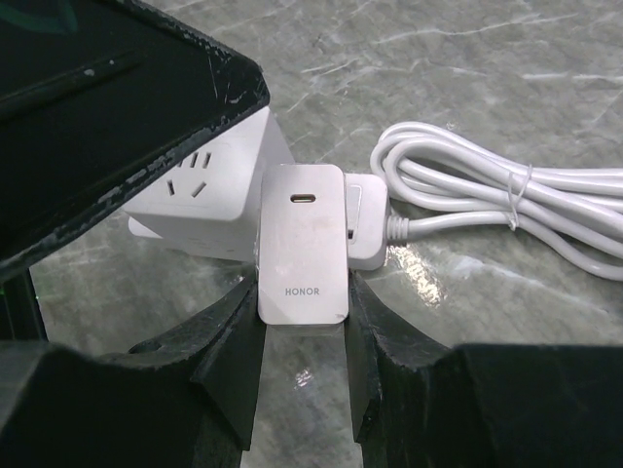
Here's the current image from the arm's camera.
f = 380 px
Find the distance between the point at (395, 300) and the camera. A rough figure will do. The point at (395, 300) sits about 22cm away.
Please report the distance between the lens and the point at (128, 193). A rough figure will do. I'd estimate 8cm.
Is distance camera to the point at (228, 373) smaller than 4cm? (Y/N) N
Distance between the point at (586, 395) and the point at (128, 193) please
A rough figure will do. Roughly 8cm.
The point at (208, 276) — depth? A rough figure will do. 25cm from the camera.
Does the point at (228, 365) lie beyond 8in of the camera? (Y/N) N
